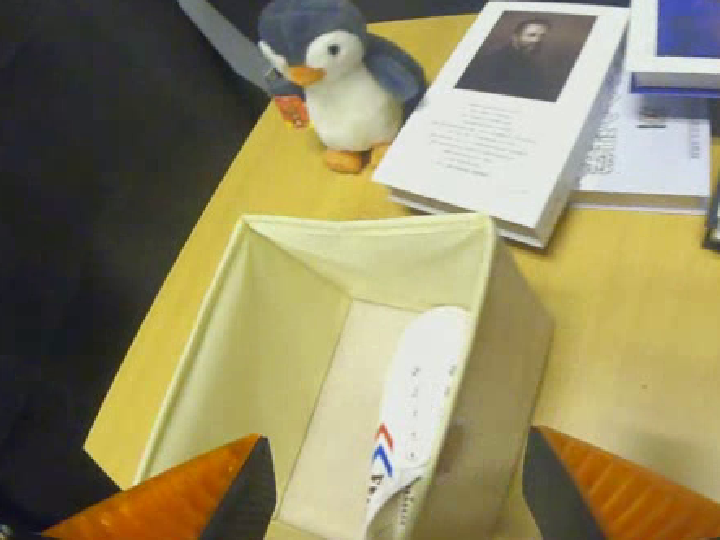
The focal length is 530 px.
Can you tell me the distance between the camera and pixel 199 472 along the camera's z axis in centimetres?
12.7

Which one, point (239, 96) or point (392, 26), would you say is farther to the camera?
point (239, 96)

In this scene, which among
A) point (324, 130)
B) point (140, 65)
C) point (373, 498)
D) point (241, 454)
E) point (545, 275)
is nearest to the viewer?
point (241, 454)

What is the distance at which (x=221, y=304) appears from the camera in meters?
0.38

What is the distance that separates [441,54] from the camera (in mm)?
616

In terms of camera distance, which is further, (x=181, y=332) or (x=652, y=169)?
(x=181, y=332)

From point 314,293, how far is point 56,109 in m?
0.77

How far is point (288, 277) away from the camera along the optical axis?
1.392 feet

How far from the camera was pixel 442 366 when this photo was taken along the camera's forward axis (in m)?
0.36

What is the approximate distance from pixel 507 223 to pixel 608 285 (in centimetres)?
9.6

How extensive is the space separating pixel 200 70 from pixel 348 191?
0.71m

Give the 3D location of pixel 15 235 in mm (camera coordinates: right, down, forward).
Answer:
(-653, -62, 858)

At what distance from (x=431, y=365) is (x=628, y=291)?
0.16m

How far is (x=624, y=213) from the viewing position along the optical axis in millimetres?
388

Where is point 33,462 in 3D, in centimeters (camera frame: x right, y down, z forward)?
(-69.0, 47.4, 90.2)

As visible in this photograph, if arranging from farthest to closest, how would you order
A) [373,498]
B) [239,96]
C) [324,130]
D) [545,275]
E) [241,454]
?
[239,96], [324,130], [545,275], [373,498], [241,454]

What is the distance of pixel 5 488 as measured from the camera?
85.0 centimetres

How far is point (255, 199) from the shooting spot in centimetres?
66.8

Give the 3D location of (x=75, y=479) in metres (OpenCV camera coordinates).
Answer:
(-0.628, 0.534, 0.971)

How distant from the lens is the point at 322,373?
0.47 m

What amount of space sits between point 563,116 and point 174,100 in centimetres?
89.7

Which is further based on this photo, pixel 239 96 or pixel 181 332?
pixel 239 96

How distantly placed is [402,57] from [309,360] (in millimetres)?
351
